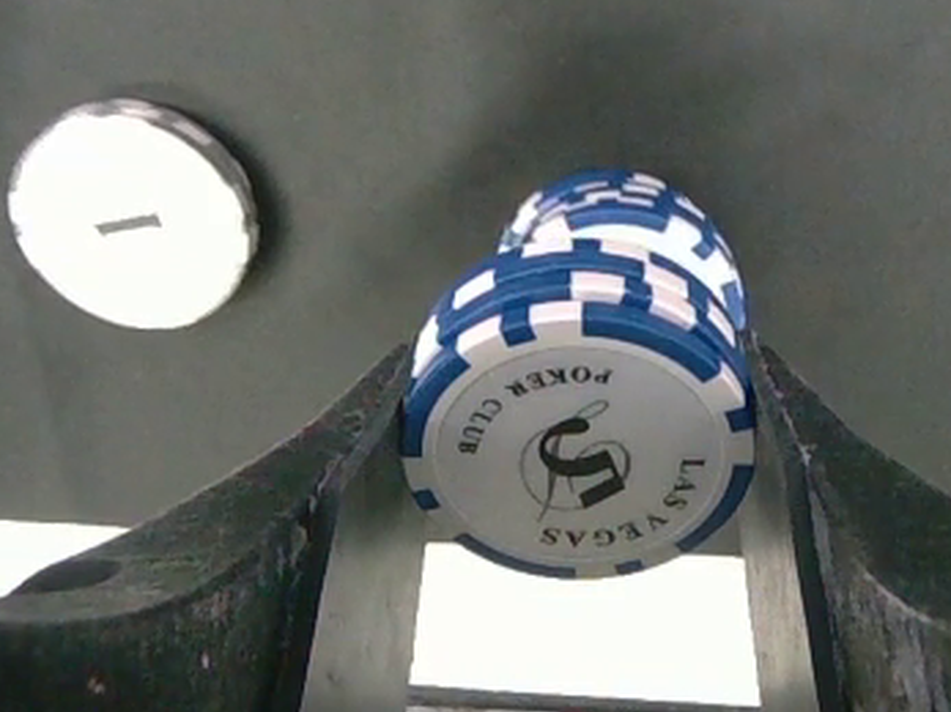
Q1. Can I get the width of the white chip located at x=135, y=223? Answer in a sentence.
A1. I'd estimate 4.0 cm.

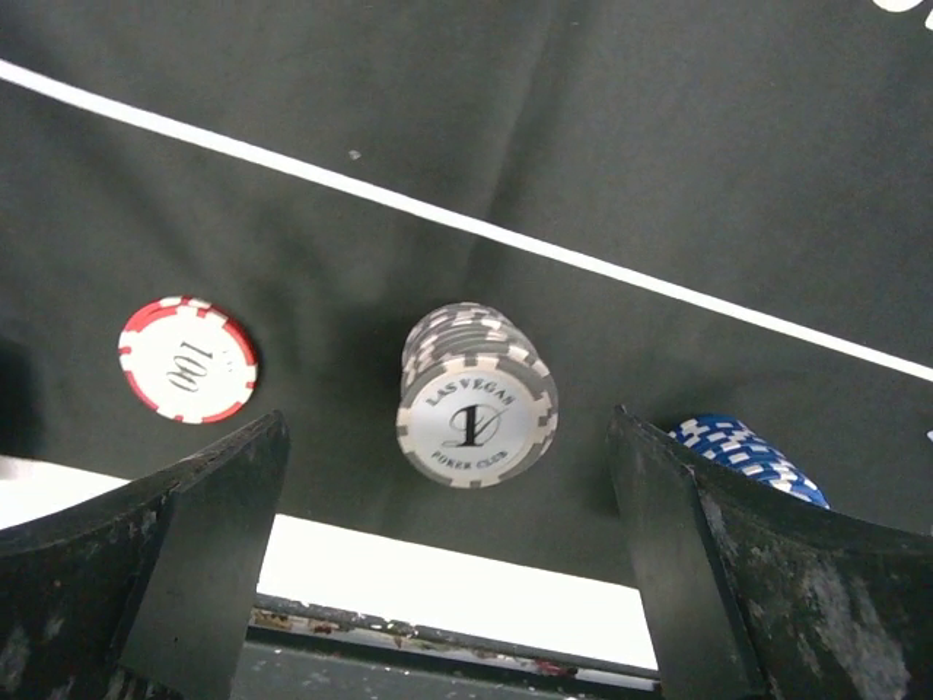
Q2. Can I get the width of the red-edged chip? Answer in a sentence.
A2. I'd estimate 4.2 cm.

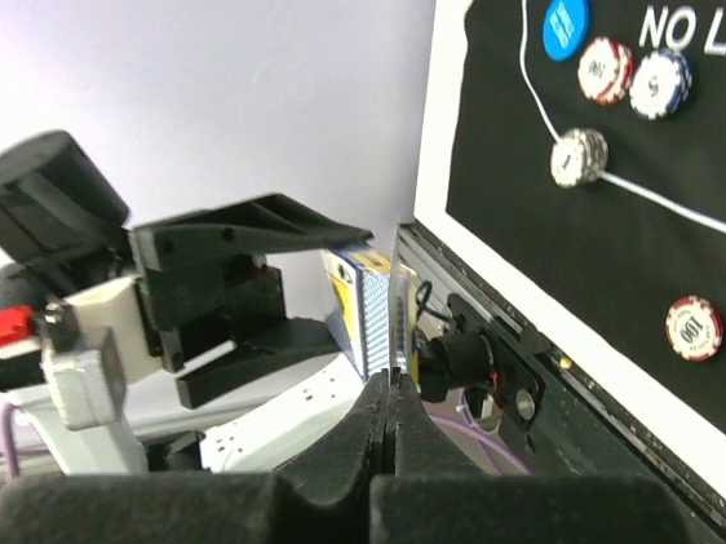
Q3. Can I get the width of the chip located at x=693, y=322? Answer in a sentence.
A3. I'd estimate 3.7 cm.

